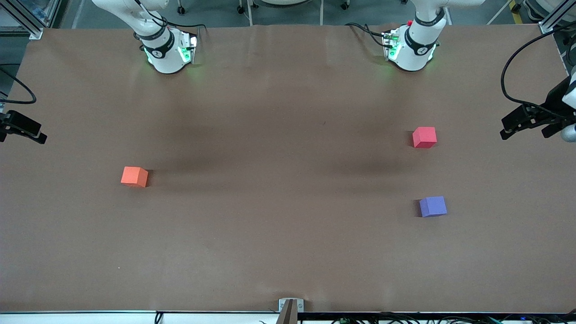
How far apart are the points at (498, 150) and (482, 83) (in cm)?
30.4
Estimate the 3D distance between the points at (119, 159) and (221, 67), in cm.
56.5
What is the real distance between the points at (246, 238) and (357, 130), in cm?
59.3
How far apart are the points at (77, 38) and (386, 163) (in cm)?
147.9
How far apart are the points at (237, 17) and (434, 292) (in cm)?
237.8
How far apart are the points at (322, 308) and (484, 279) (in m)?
0.544
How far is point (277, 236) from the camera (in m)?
1.042
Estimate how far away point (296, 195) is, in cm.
109.2
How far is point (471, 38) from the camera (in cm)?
133.6
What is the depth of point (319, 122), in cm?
119.4
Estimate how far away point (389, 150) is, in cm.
114.6
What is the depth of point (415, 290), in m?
0.972
